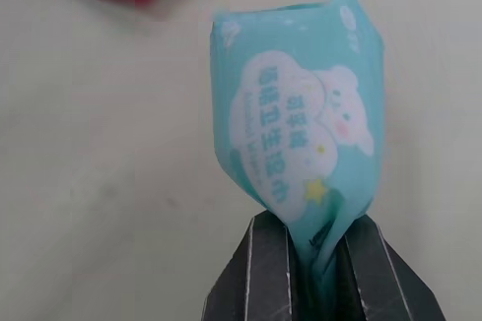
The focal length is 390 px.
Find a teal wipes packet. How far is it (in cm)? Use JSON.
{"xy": [297, 71], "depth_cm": 8.1}
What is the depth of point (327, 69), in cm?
8.2
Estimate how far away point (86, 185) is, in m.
0.14
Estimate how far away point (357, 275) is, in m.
0.07
